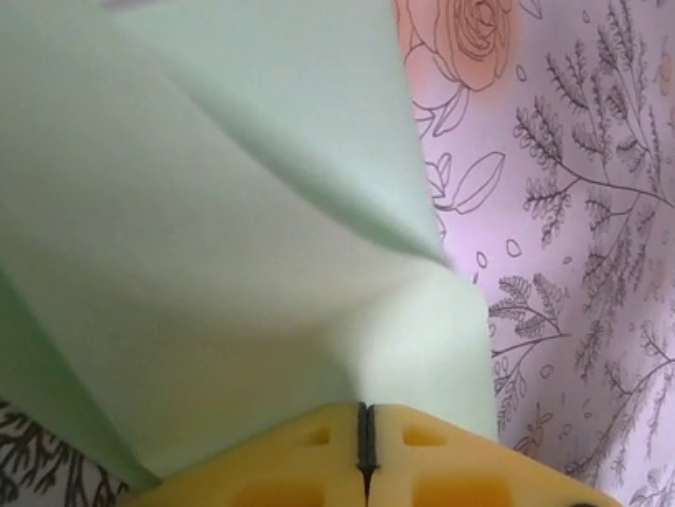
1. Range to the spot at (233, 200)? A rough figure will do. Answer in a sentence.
The camera sees the spot at (233, 200) at a depth of 8 cm.
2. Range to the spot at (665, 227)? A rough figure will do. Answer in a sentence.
The camera sees the spot at (665, 227) at a depth of 22 cm.
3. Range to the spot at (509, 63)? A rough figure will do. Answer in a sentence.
The camera sees the spot at (509, 63) at a depth of 13 cm.
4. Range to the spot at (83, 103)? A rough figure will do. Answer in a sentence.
The camera sees the spot at (83, 103) at a depth of 6 cm.
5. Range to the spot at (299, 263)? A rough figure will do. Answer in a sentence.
The camera sees the spot at (299, 263) at a depth of 8 cm.
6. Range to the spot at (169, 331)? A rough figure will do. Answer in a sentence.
The camera sees the spot at (169, 331) at a depth of 7 cm.
